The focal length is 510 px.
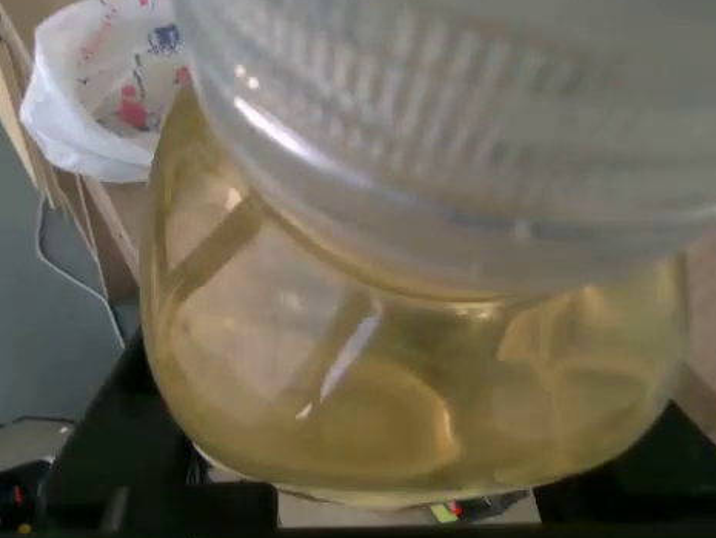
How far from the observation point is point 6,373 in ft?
3.45

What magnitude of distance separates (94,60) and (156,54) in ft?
0.25

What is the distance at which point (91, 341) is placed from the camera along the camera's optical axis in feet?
3.75

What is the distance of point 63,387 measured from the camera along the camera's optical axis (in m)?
1.07

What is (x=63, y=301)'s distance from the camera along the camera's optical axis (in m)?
1.18

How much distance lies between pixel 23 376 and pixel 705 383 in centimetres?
122.6

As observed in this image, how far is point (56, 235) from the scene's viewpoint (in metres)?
1.27

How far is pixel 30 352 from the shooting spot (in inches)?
42.93

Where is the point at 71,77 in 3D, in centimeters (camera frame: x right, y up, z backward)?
(-30.5, 20.4, -50.6)

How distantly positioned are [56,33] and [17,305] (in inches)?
35.62

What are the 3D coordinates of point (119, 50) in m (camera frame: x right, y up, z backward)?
(-0.260, 0.240, -0.524)

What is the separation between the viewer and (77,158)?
0.51 m

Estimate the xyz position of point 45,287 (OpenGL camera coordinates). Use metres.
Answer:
(-0.778, -0.046, -1.183)

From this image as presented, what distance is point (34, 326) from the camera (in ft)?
3.69

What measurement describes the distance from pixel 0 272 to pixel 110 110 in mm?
852

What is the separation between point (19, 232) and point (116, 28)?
985 mm

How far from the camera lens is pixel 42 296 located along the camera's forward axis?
3.833 feet
